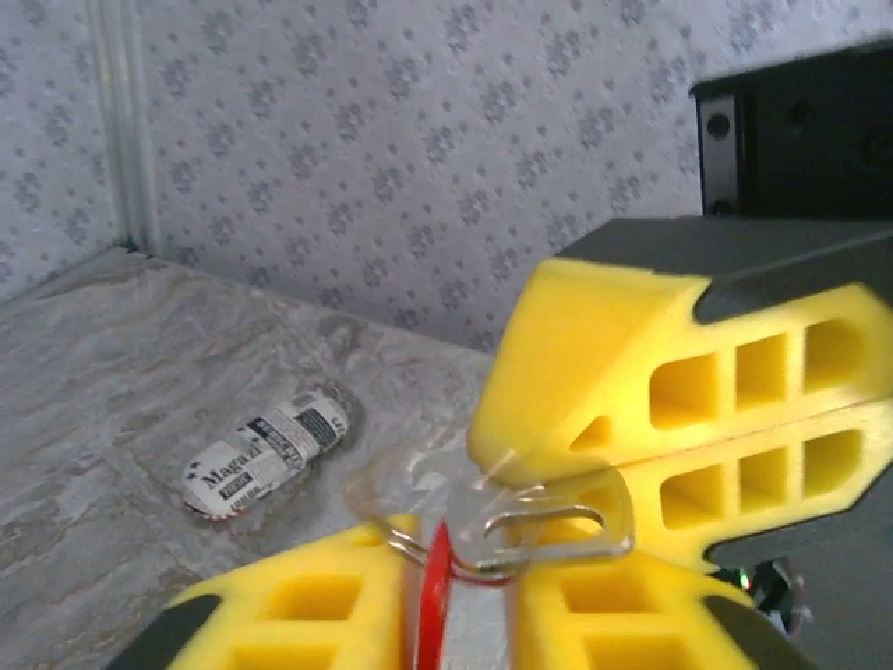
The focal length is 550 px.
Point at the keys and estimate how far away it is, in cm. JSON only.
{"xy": [614, 525], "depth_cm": 7.3}
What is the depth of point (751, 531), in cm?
8.8
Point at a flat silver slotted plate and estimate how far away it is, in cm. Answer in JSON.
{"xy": [551, 524], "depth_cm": 7.6}
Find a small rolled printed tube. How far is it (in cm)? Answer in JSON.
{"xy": [265, 454], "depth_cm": 46.6}
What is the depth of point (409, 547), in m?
0.076
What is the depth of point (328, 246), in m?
0.771
